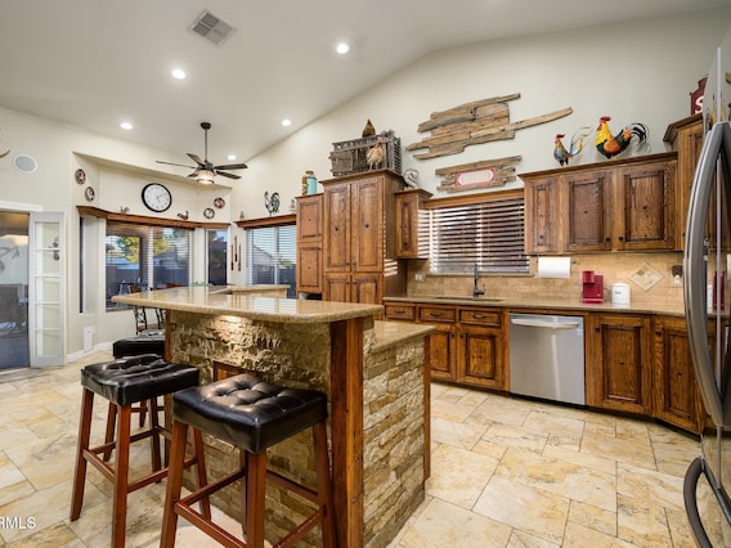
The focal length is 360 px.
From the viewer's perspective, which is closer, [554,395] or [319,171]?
[554,395]

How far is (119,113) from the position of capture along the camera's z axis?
480cm

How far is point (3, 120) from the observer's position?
4.33 m

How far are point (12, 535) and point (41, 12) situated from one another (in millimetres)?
4133

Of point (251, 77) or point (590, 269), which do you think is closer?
point (590, 269)

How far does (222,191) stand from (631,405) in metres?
6.93

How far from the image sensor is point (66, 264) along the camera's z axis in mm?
4843

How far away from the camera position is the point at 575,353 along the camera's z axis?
10.6ft

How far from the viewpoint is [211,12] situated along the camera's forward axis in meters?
3.44

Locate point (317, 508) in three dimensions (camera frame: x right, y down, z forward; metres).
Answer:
(-0.21, 1.01, 1.55)

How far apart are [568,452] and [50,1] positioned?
5590 mm

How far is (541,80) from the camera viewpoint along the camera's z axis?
3.97 metres

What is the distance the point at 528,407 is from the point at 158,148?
652 cm

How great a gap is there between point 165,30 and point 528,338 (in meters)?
4.69

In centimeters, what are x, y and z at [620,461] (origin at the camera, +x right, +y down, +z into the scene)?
(168, 124, 242)

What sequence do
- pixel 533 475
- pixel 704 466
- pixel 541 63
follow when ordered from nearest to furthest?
pixel 704 466
pixel 533 475
pixel 541 63

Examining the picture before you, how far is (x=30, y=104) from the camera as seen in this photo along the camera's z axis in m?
4.37

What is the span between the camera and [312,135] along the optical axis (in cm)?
578

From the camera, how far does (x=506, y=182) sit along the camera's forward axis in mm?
4151

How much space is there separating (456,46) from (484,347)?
3628 mm

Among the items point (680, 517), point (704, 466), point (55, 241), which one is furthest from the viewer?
point (55, 241)

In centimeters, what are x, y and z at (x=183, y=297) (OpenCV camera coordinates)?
(-105, 14, 203)

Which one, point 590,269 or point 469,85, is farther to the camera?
point 469,85
